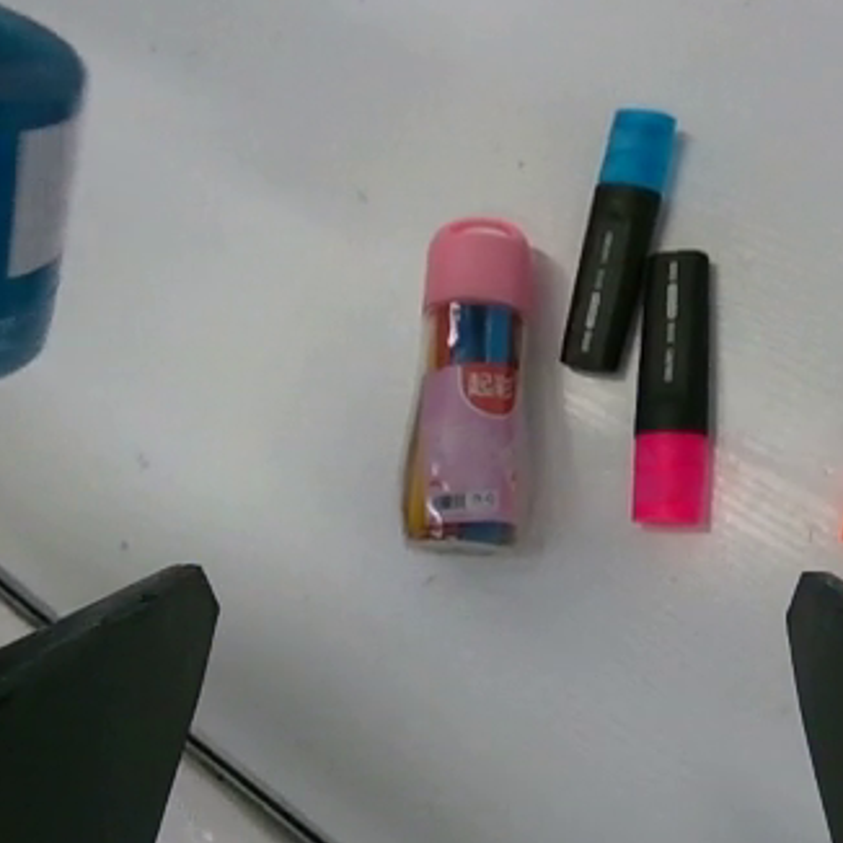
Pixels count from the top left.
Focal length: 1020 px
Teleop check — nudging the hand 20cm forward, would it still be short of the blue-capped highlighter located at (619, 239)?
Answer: yes
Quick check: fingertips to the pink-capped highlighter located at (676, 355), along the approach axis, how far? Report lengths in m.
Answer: Roughly 0.192m.
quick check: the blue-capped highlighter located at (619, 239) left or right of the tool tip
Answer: It's right for the blue-capped highlighter located at (619, 239).
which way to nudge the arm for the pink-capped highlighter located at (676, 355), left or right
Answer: From what I can see, right.
